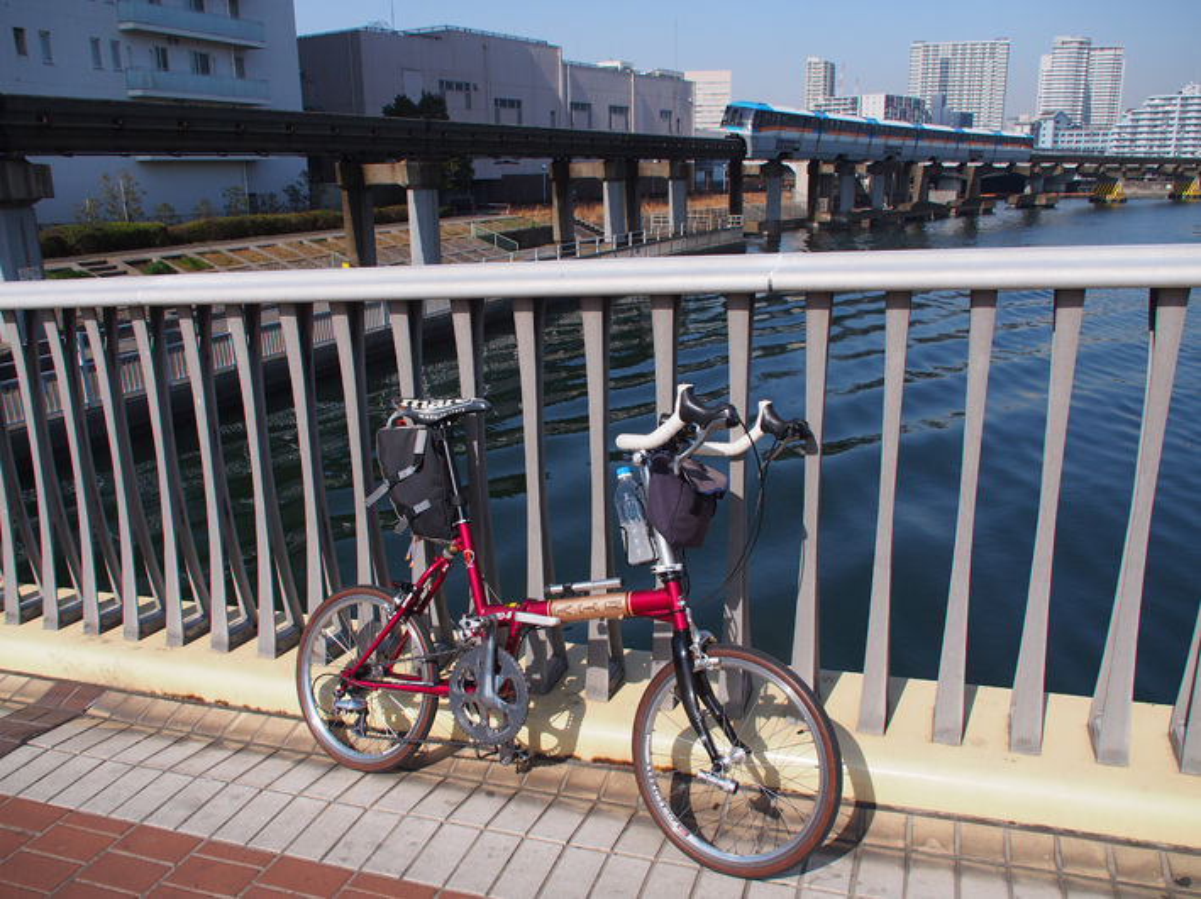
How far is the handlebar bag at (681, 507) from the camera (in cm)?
240.2
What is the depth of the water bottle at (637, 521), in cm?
252.5
